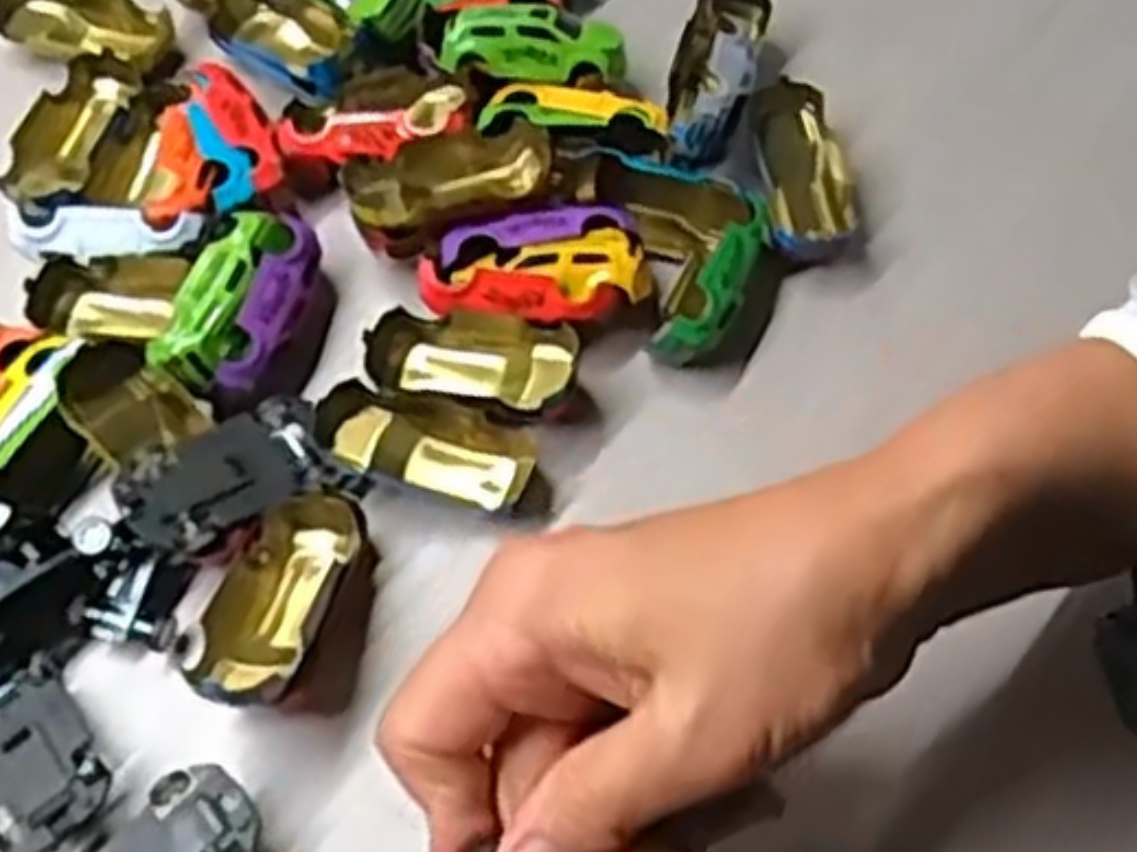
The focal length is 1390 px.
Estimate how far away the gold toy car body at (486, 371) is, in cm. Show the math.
Edges: (362, 343), (583, 391)
True span ~ 7.0 cm
Apparent span = sqrt((583 - 362)**2 + (391 - 343)**2) = 226 px
Distance from the camera = focal length * true span / apparent span = 1390 * 7.0 / 226 = 43.1 cm
